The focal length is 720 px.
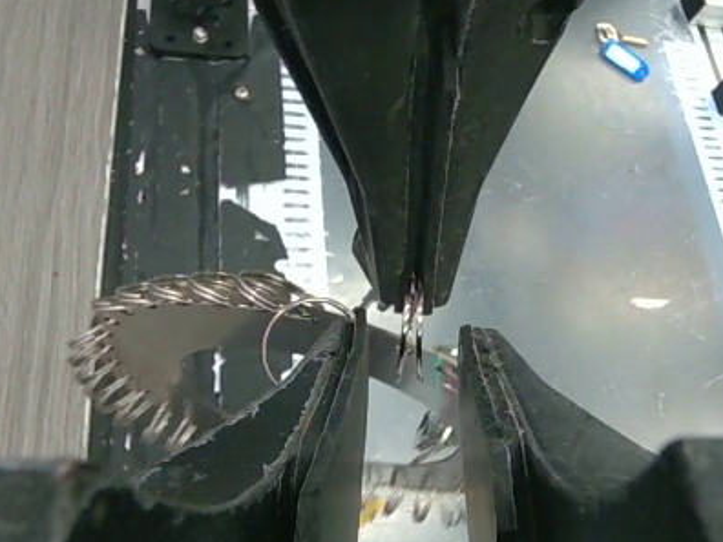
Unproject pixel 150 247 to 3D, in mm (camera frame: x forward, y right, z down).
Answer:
(463, -131, -15)

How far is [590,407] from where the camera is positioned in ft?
1.575

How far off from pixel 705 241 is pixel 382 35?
0.539m

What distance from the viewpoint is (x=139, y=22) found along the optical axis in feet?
1.732

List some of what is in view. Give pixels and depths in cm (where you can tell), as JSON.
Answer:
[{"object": "keyring", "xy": [303, 334]}, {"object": "blue-tagged key", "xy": [628, 61], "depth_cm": 61.5}]

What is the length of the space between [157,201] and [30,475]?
1.503 ft

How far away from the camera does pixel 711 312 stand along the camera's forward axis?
0.533 metres

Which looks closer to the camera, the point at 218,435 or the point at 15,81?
the point at 218,435

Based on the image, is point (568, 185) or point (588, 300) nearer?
point (588, 300)

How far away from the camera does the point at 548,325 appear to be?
1.635 ft

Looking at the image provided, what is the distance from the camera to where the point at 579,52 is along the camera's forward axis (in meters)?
0.613

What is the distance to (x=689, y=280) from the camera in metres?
0.541

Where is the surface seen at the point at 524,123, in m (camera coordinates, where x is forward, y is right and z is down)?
(0.567, 0.132, -0.120)

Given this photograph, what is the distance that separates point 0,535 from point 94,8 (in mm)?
558

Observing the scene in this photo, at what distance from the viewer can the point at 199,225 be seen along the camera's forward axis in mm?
475

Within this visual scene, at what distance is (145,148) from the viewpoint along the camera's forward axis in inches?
19.26

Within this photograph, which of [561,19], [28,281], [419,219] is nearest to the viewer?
[561,19]

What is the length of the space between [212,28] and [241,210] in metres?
0.150
